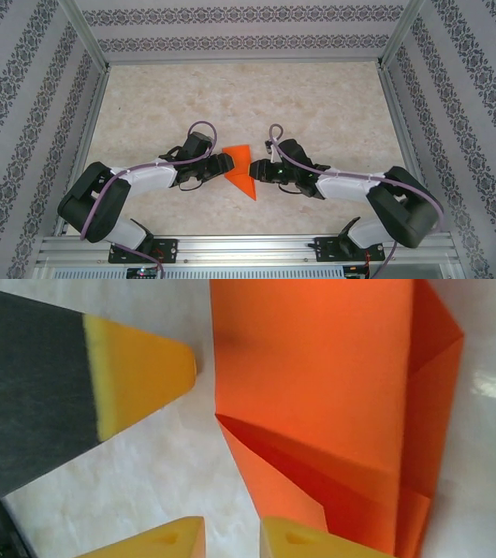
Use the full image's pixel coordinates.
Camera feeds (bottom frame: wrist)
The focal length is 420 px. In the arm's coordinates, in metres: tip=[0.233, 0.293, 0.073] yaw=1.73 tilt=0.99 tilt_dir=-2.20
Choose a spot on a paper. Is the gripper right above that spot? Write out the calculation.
Paper: pixel (317, 297)
Where the gripper would land: (367, 512)
Error right in the image ≈ -0.005 m
Error up in the image ≈ 0.069 m
Image right, in the arm's axes = (cos(yaw), sin(yaw)) = (cos(1.73), sin(1.73)) = (-0.159, 0.987)
Image up, in the arm's axes = (-sin(yaw), cos(yaw)) = (-0.987, -0.159)
Move = error right × image right + error up × image up = -0.005 × (-0.159, 0.987) + 0.069 × (-0.987, -0.159) = (-0.067, -0.016) m
Goal = tip + move = (0.233, 0.293) + (-0.067, -0.016) = (0.166, 0.277) m
Length of the move = √((-0.067)² + (-0.016)²) = 0.069 m
Lined up (within 0.02 m)? 0.069 ≥ 0.02, so no
